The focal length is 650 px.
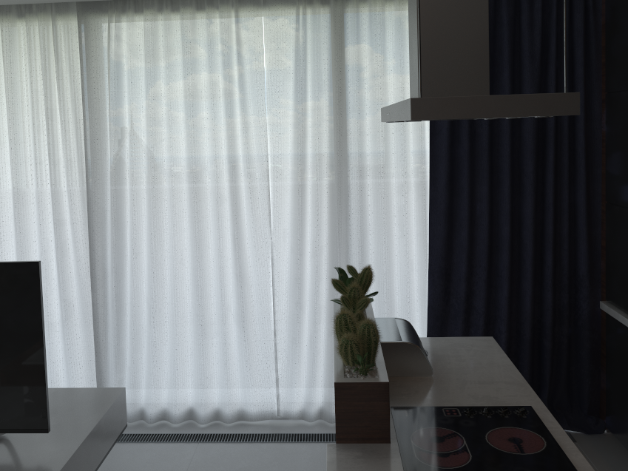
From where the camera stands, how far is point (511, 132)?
3666 millimetres

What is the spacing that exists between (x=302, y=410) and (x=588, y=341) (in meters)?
1.71

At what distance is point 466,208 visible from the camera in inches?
148

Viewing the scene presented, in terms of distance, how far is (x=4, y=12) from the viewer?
3725mm

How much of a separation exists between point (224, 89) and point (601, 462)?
2.86 metres

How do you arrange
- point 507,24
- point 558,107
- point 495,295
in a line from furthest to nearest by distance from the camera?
point 495,295
point 507,24
point 558,107

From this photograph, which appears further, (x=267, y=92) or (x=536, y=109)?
(x=267, y=92)

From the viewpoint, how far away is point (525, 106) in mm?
1733

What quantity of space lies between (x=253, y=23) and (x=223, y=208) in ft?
3.62

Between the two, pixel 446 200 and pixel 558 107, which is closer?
pixel 558 107

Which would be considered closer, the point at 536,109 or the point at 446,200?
the point at 536,109

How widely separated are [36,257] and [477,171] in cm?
271

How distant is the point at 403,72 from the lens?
3698 millimetres

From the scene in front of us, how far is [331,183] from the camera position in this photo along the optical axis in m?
3.85

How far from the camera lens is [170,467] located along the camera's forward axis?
11.8 ft

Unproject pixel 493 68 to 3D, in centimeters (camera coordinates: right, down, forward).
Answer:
(102, -95, 366)

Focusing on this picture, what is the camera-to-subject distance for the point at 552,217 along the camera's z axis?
3732mm

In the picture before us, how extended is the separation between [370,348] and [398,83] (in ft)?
6.33

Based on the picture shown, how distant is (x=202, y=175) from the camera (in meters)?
3.85

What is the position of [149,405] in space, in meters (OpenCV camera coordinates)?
(-1.01, 1.03, 4.07)

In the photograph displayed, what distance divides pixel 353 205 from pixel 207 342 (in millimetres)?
1207

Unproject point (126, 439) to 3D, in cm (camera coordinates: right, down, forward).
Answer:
(-109, 118, 392)

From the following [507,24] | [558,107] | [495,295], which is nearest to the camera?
[558,107]
